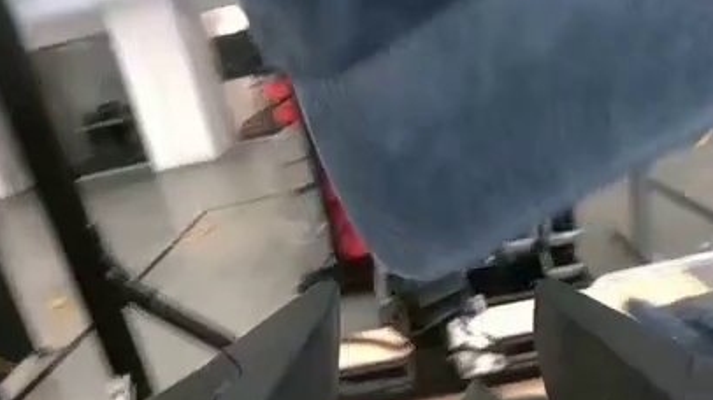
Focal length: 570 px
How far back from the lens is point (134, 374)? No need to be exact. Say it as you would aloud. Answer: Sixty-nine centimetres.
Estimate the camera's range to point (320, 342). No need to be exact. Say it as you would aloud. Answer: Eight centimetres.
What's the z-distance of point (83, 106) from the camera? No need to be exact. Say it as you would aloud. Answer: Five hundred seventy-two centimetres.
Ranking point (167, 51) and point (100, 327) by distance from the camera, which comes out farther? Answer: Point (167, 51).
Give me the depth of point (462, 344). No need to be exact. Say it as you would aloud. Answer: Seventy-four centimetres.
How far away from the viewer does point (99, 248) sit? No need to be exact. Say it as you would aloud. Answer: Sixty-five centimetres.
